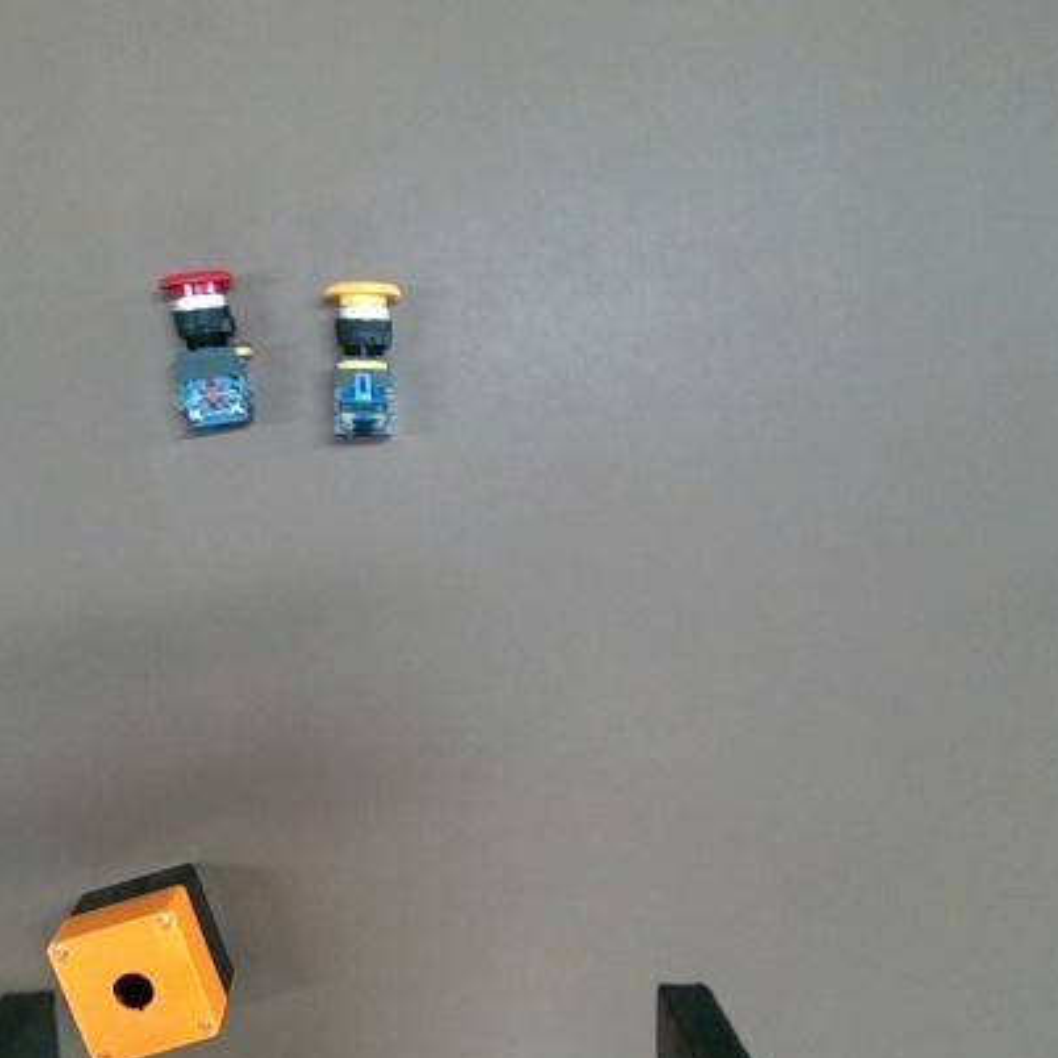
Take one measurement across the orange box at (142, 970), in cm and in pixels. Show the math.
True size: about 9.6 cm
Opposite edges: (114, 884), (169, 1049)
Size in the image = sqrt((169 - 114)^2 + (1049 - 884)^2) = 174 px
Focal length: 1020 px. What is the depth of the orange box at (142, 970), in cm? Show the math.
Depth = focal length * true size / size in the image = 1020 * 9.6 / 174 = 56.3 cm
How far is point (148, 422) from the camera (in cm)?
54.6
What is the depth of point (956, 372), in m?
0.557
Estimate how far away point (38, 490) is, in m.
0.550
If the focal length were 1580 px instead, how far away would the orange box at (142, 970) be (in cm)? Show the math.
Depth = focal length * true size / size in the image = 1580 * 9.6 / 174 = 87.2 cm
